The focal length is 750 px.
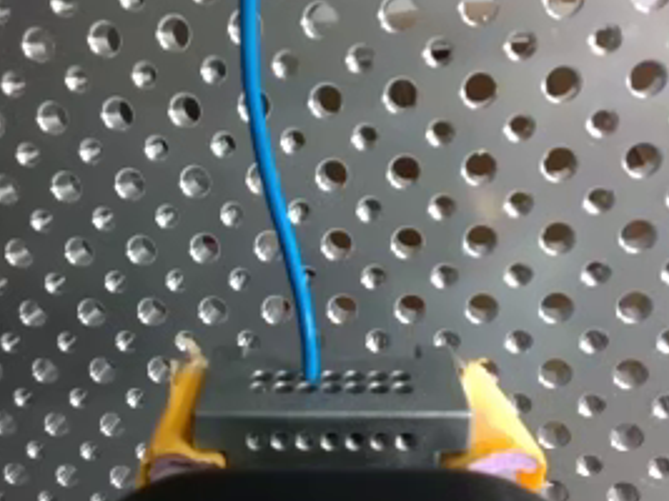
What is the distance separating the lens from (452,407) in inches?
4.29

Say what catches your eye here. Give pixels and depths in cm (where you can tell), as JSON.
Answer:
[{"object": "black connector", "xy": [331, 402], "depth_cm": 11.1}, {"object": "blue cable", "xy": [271, 179]}]

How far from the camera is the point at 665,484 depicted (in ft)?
0.726

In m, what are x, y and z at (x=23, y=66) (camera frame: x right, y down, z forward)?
(-0.088, -0.052, 0.215)

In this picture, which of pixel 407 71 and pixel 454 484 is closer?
pixel 454 484

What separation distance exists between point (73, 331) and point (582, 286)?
155 millimetres

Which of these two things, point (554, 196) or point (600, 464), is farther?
point (600, 464)

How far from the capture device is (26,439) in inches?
9.97

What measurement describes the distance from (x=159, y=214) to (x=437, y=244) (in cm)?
8.2

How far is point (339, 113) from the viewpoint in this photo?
205 mm

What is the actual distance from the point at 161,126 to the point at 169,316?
5.8 centimetres

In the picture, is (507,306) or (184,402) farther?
(507,306)

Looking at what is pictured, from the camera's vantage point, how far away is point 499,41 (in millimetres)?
194

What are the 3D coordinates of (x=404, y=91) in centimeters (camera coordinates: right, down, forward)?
(1.9, -4.2, 20.4)

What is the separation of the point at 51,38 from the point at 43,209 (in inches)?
1.95

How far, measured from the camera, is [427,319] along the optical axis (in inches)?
8.58

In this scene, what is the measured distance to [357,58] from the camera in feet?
0.663

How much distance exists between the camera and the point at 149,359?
237 mm
